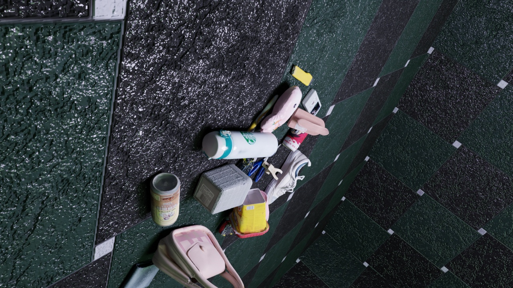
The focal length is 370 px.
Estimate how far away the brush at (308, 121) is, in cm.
113.5
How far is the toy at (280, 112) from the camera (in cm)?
98.7
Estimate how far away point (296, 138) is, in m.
1.187
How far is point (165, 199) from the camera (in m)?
0.732
